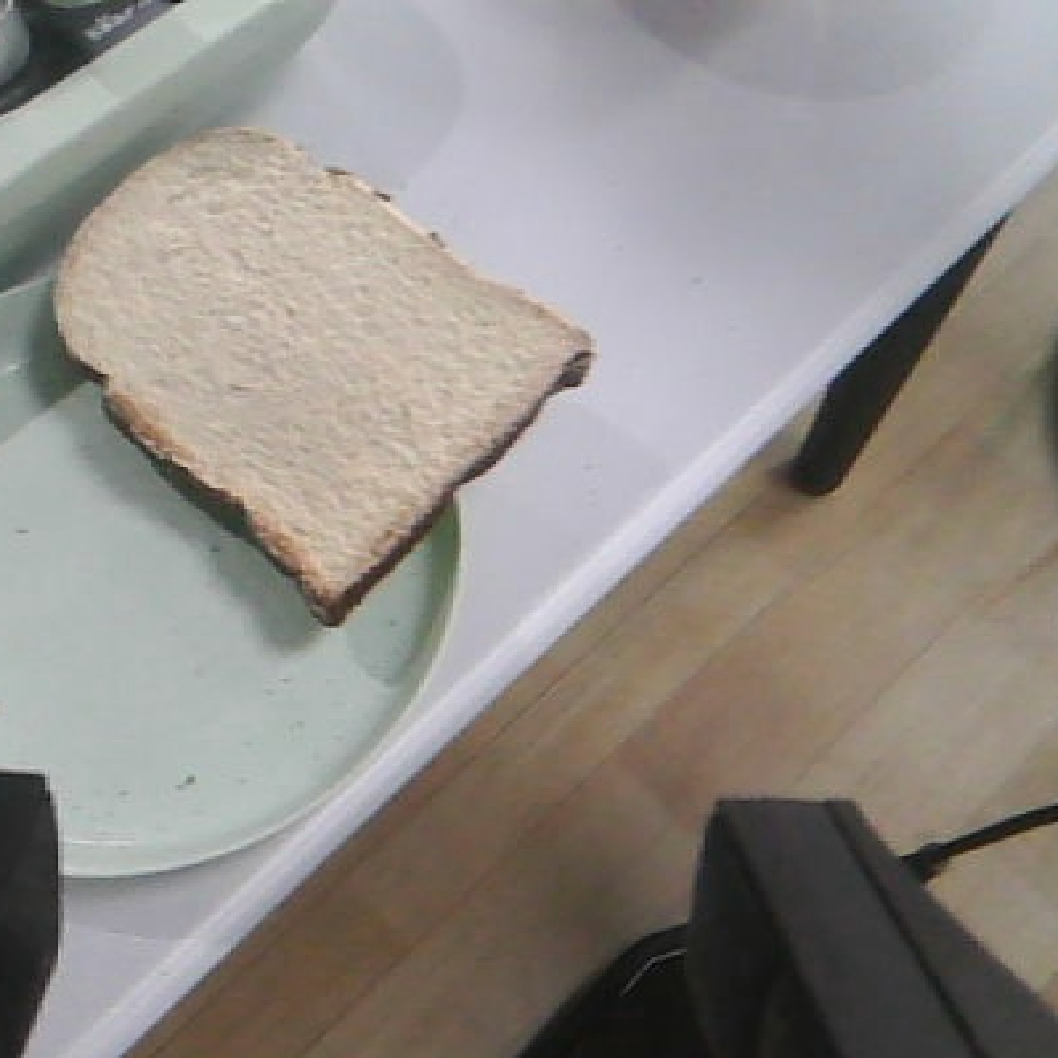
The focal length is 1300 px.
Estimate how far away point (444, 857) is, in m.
1.13
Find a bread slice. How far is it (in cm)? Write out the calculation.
Location: (279, 332)
Opposite edges: (175, 463), (408, 220)
Size in pixels = √((408 − 175)² + (463 − 220)²) = 337 px
Physical size ≈ 10.1 cm
Depth = focal length × physical size ÷ size in pixels = 1300 × 10.1 ÷ 337 = 39.0 cm
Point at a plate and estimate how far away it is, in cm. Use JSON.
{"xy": [9, 597], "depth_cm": 37.2}
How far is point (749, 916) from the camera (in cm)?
9.8
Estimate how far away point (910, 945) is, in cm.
9.0
